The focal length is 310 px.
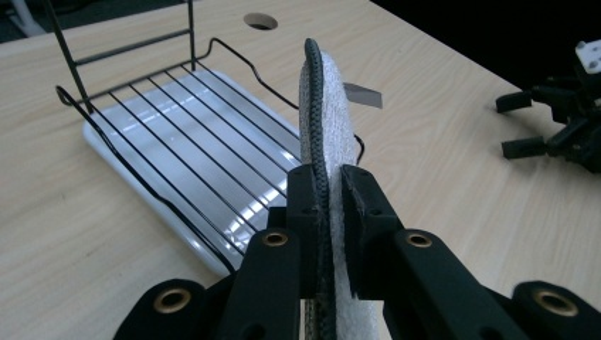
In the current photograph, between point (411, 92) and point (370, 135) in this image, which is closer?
point (370, 135)

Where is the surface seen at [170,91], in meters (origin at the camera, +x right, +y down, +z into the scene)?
(-0.124, -0.075, 0.293)

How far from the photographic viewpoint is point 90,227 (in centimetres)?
21.8

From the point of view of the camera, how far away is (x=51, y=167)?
239 millimetres

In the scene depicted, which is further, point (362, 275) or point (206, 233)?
point (206, 233)

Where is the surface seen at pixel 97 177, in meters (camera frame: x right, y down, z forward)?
(-0.161, 0.006, 0.242)

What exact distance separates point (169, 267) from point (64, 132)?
156 millimetres

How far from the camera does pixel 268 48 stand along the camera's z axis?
405 mm

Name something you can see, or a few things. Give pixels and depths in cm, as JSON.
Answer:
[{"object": "rack", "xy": [162, 135], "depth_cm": 26.5}]

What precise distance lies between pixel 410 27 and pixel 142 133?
48.8 cm

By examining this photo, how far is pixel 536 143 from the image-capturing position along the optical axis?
34.6cm

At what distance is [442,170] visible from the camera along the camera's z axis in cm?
33.8

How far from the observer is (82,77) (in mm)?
303

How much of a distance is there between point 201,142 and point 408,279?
0.240 metres

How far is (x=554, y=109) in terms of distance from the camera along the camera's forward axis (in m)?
0.397

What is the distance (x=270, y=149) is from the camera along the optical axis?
11.07 inches

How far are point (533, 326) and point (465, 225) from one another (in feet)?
0.904

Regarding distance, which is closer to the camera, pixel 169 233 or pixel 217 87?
pixel 169 233
